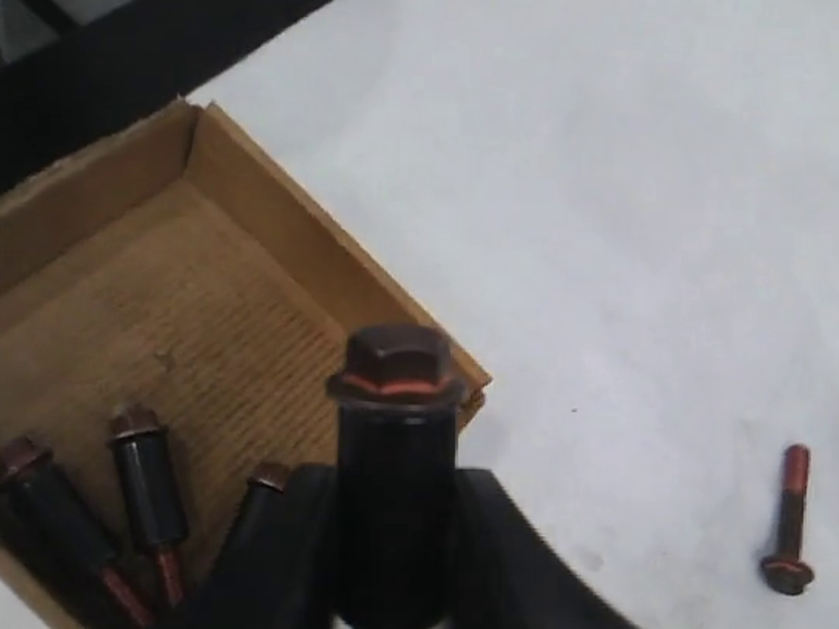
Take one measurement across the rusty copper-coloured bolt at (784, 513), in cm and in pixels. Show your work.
Actual size ≈ 6.1 cm
Edges: (783, 469), (788, 594)
Size in the image = √((788 - 783)² + (594 - 469)²) = 125 px
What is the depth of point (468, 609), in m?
0.10
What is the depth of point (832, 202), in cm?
47.6
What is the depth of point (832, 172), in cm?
48.9
